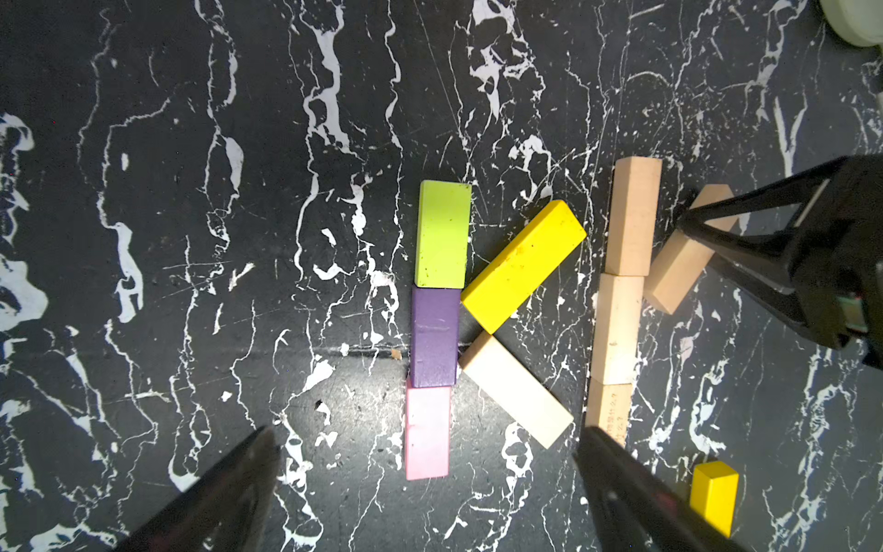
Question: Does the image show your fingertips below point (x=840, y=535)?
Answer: no

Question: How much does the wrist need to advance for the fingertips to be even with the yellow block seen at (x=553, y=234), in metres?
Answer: 0.127 m

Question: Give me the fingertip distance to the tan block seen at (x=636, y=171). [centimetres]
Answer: 21.0 cm

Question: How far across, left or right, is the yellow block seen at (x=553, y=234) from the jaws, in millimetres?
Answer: right by 79 mm

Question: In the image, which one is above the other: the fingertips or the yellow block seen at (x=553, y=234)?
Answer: the yellow block seen at (x=553, y=234)

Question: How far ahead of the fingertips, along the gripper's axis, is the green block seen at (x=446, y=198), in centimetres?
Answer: 12.1 cm

